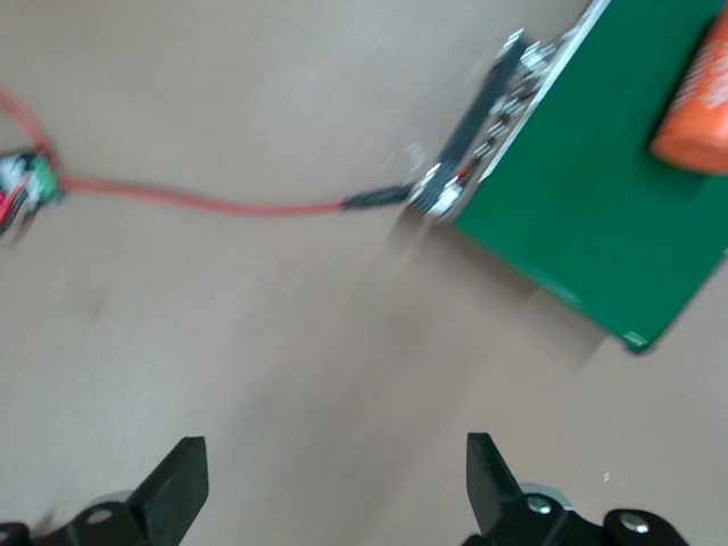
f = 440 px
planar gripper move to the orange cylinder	Right by 0.18 meters and up by 0.13 meters
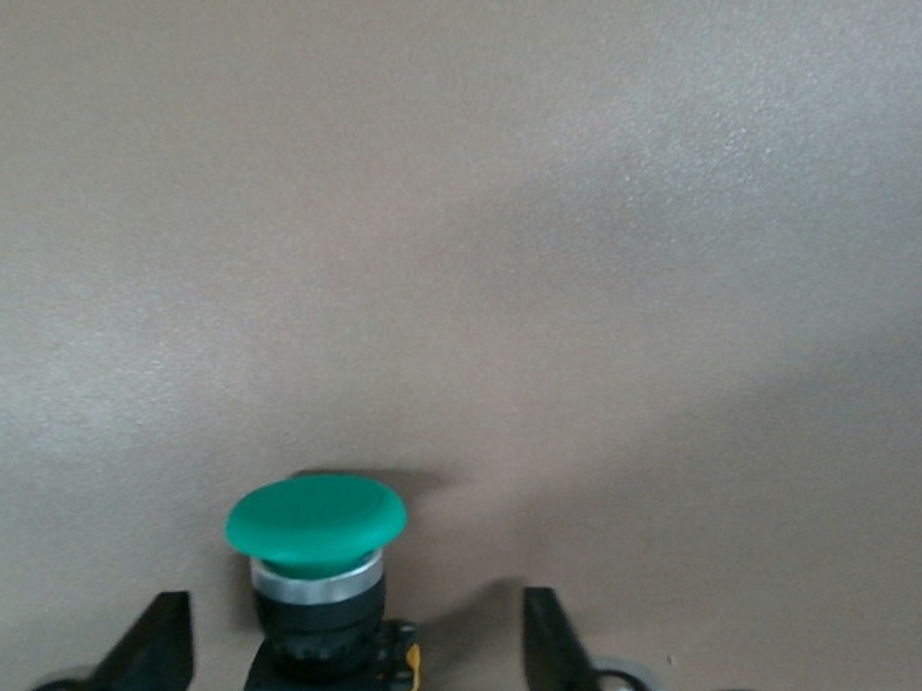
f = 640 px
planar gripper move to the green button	Left by 0.01 meters and up by 0.03 meters
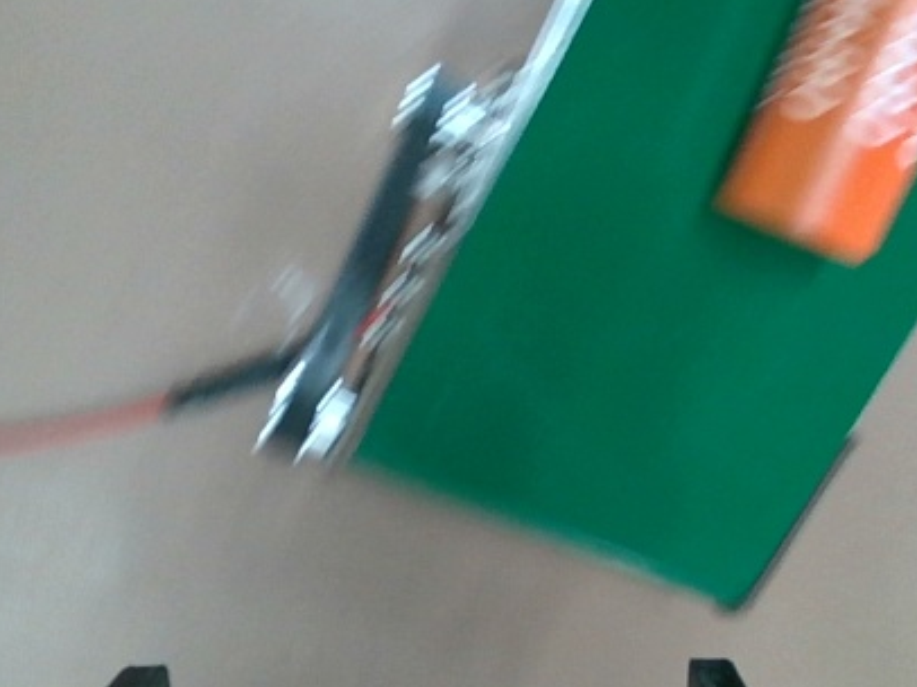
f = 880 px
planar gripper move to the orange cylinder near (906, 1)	Right by 0.12 meters and up by 0.15 meters
